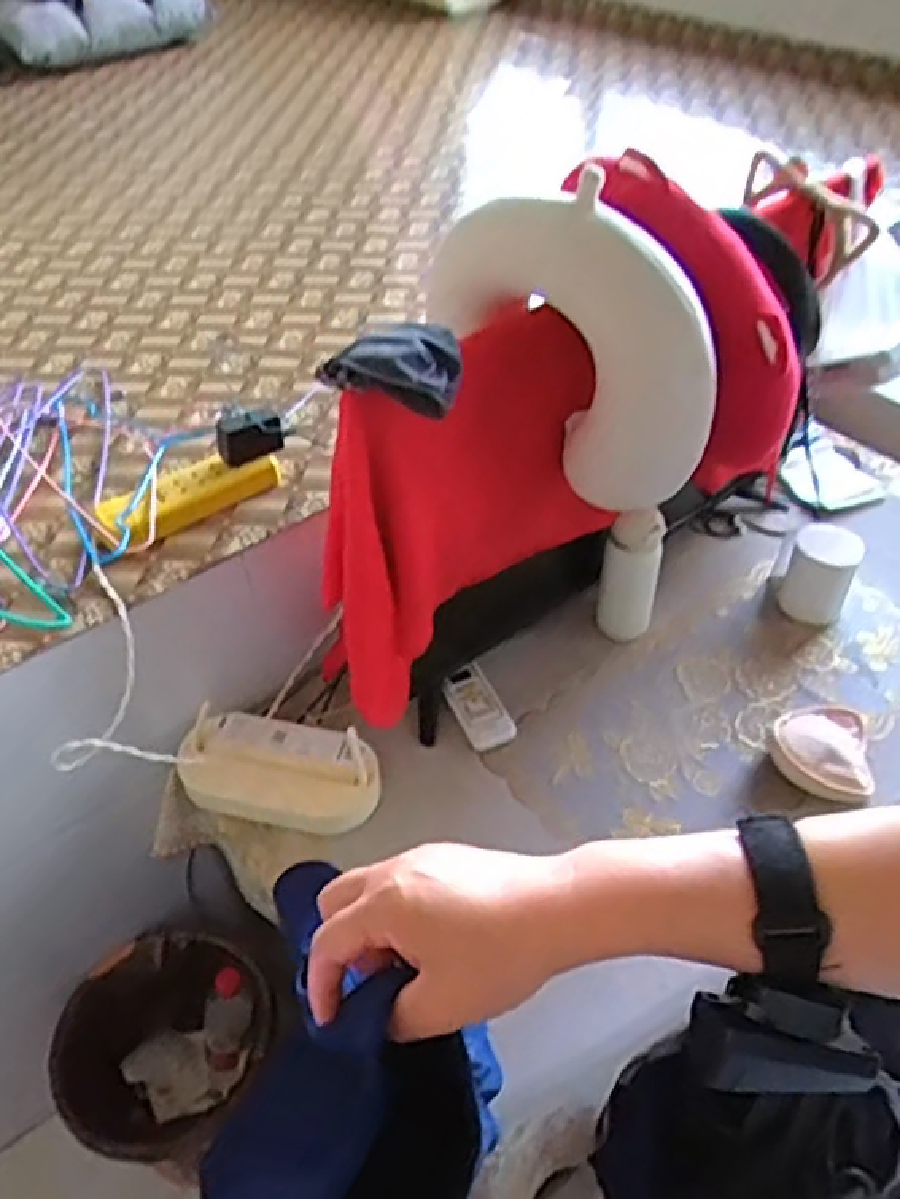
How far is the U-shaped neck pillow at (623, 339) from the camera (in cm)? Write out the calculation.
Opposite edges: (472, 209), (693, 474)
Real size parallel to the image plane: about 35.1 cm
Size in the image = sqrt((693 - 472)^2 + (474 - 209)^2) = 345 px
Focal length: about 930 px
Distance = focal length * real size / size in the image = 930 * 35.1 / 345 = 94.6 cm
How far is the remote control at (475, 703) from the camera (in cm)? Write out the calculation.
Opposite edges: (457, 672), (502, 747)
Real size parallel to the image plane: about 10.4 cm
Size in the image = sqrt((502 - 457)^2 + (747 - 672)^2) = 87 px
Distance = focal length * real size / size in the image = 930 * 10.4 / 87 = 111.2 cm
